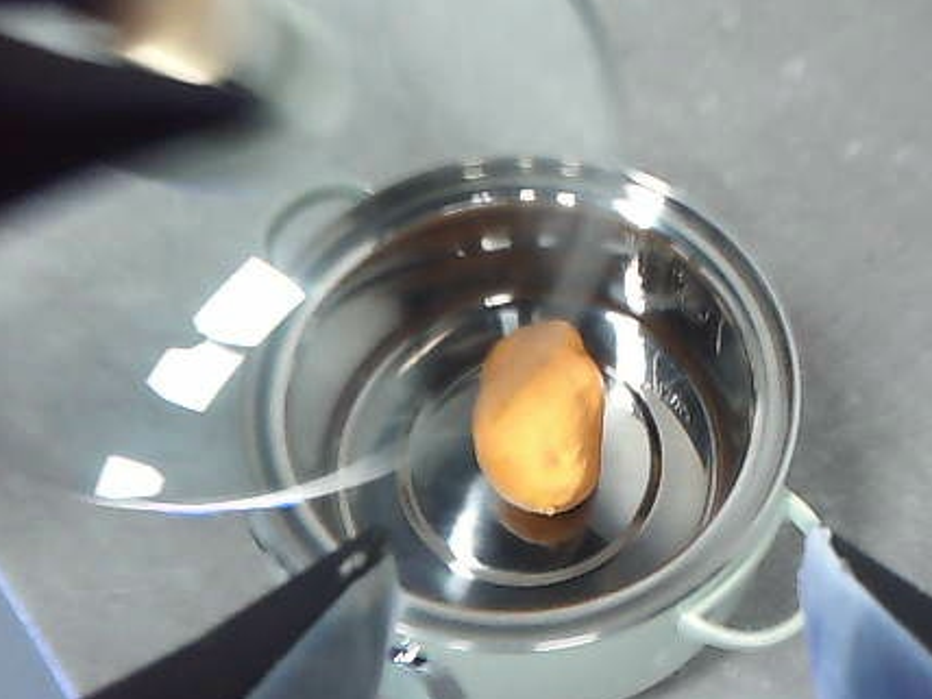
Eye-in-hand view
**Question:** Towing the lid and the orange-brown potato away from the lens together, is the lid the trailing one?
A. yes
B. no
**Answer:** B.

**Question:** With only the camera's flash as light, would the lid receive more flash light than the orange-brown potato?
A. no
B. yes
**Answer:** A.

